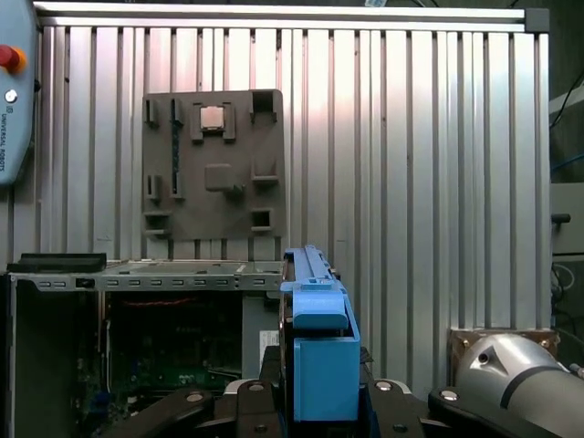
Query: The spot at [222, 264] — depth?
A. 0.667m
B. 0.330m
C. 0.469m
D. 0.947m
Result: C.
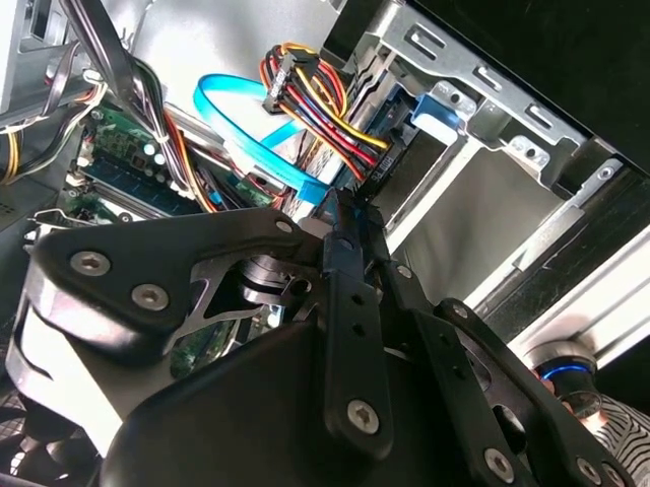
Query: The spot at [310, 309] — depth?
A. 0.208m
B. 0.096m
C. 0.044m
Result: B.
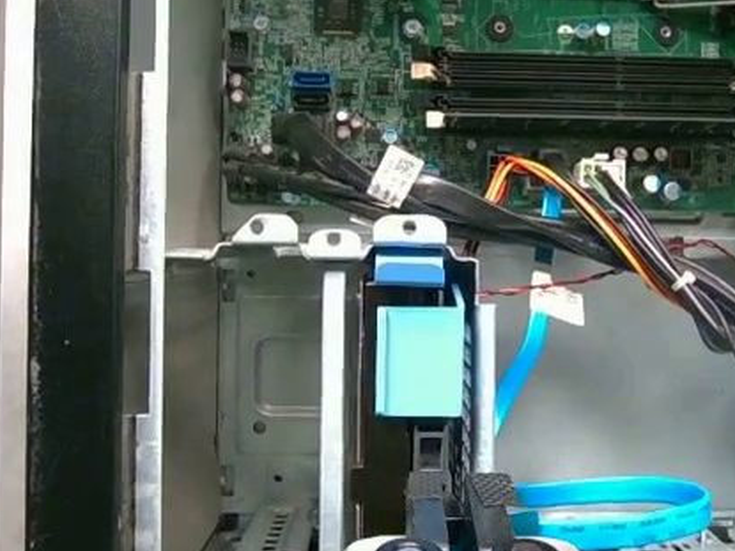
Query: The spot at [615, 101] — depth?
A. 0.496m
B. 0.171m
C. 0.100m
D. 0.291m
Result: D.
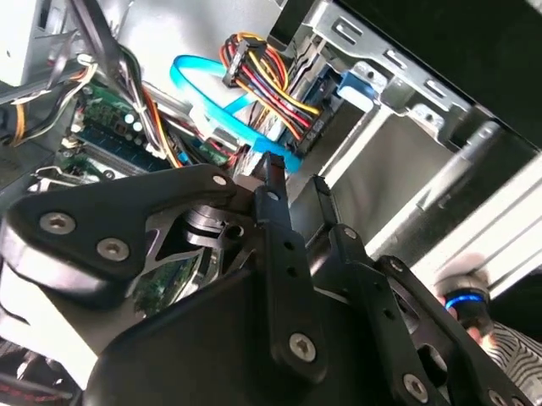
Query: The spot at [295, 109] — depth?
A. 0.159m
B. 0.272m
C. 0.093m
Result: A.
